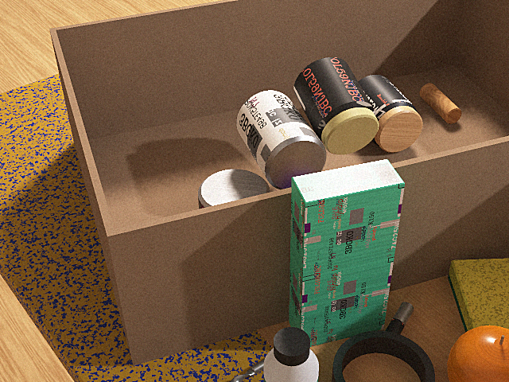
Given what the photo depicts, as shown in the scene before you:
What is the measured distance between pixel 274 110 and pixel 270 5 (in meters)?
0.205

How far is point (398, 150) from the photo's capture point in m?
0.941

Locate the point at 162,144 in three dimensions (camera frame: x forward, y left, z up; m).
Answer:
(0.972, 0.125, 0.063)

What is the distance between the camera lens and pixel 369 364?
2.250 ft

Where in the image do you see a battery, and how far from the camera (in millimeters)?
[400, 318], 711 millimeters

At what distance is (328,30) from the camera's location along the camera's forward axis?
1008mm

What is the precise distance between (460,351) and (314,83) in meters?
0.341

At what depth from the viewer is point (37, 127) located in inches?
39.95

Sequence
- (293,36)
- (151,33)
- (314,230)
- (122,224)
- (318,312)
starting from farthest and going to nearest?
(293,36) → (151,33) → (122,224) → (318,312) → (314,230)

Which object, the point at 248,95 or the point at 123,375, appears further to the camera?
the point at 248,95

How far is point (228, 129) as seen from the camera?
998mm

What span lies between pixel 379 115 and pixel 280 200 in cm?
33.9

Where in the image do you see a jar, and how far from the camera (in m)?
(336,106), 0.784 m

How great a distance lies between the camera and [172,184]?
90.5cm

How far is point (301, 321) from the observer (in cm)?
67.5

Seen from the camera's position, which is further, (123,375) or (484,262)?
(484,262)

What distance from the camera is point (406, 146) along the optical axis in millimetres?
942

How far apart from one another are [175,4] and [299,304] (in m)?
2.469

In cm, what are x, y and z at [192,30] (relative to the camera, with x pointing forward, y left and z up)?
(93.7, 8.2, 21.0)
